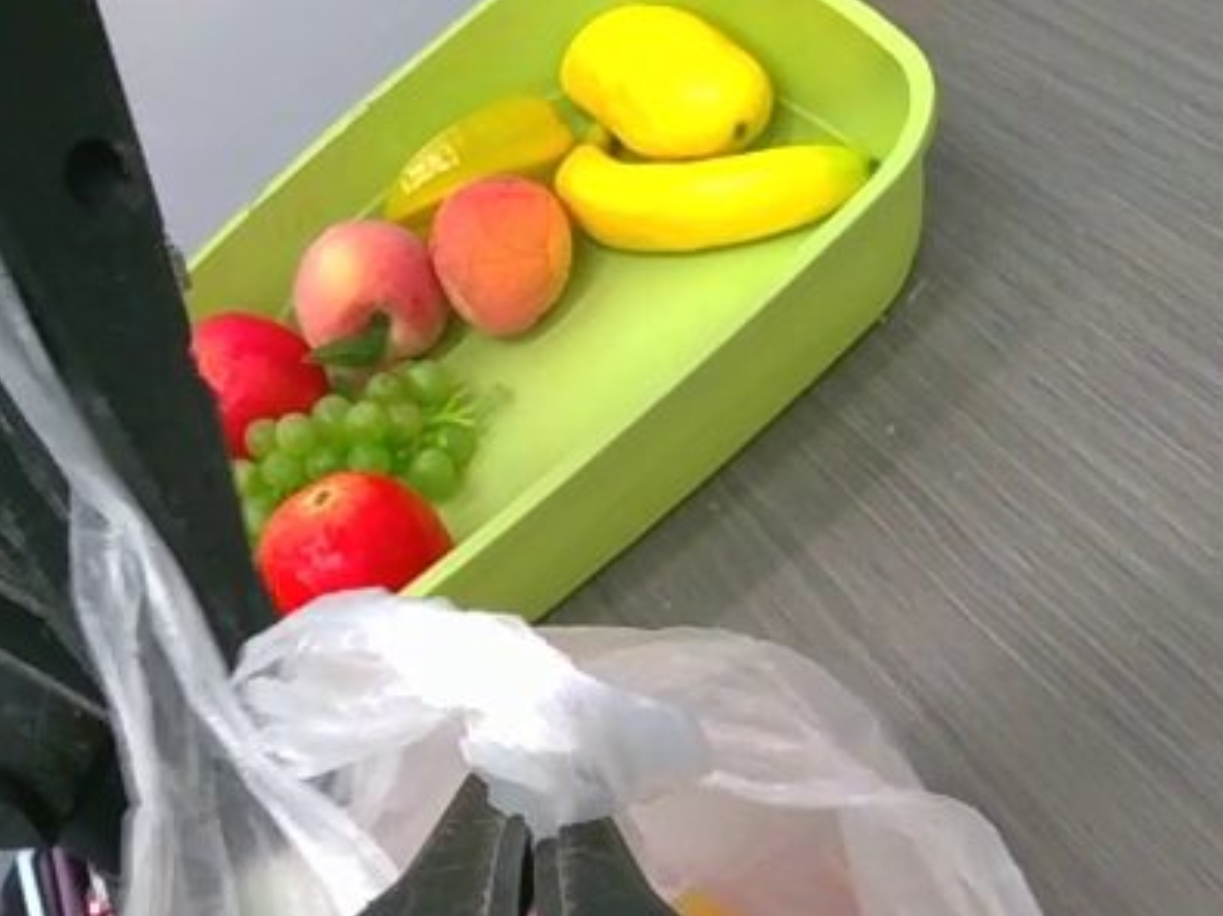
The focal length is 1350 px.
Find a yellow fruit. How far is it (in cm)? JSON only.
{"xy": [659, 72], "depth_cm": 59.6}
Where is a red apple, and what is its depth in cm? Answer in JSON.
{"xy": [249, 352], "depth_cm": 61.4}
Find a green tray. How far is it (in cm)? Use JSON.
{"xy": [715, 364], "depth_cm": 47.3}
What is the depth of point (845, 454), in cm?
51.6
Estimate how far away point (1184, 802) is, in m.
0.399
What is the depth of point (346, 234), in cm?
62.0
